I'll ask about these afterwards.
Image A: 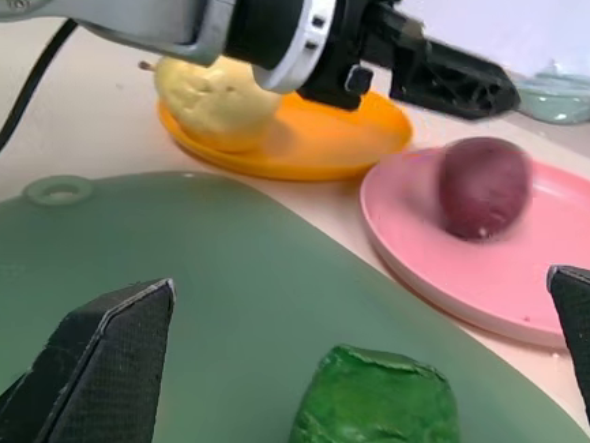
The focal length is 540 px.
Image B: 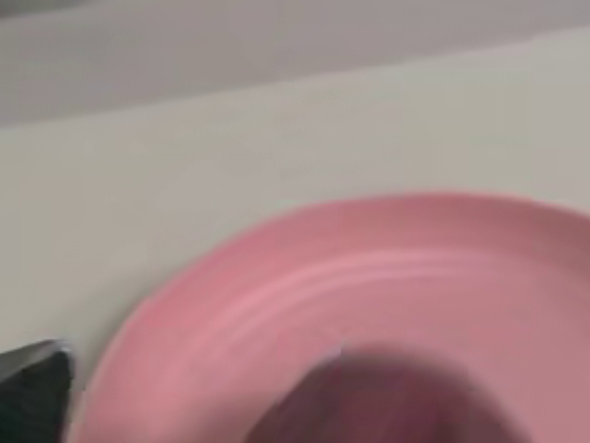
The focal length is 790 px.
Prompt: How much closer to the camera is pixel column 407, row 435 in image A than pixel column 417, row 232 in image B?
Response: 101 millimeters

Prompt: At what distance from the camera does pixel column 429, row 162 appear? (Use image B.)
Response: 311 millimeters

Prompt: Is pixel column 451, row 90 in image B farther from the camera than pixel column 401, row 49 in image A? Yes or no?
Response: Yes

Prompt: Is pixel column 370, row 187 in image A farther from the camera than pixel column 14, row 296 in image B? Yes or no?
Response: Yes

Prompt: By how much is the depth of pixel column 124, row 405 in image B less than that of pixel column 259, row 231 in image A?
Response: 120 millimeters

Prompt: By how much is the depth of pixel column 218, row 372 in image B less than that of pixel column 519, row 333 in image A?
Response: 34 millimeters

